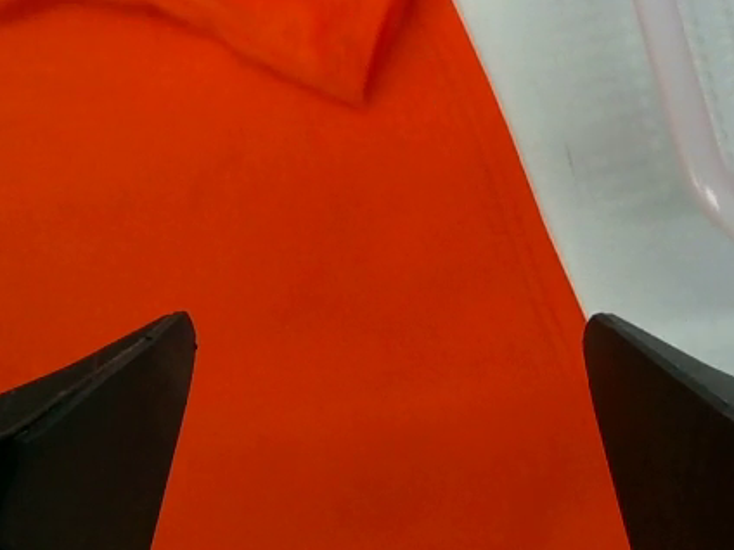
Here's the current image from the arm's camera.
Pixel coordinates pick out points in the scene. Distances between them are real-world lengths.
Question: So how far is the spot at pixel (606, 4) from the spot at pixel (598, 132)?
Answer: ~6.6 centimeters

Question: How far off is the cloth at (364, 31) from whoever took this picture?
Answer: It's 33.0 centimeters away.

